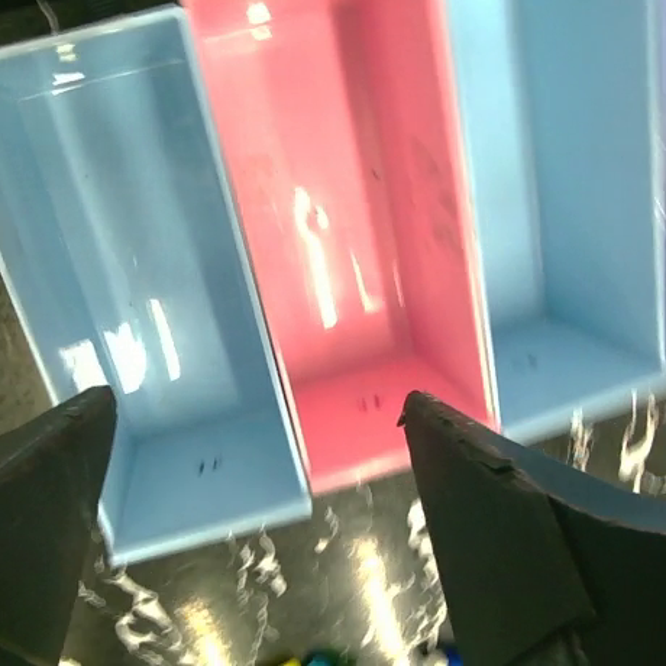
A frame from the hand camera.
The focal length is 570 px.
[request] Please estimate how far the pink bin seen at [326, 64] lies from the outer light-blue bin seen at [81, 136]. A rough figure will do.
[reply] 10 centimeters
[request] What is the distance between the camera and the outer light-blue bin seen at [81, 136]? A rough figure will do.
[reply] 22 centimeters
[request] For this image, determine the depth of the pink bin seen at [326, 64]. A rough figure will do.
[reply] 23 centimeters
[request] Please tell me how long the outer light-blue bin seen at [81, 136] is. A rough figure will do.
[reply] 17 centimeters
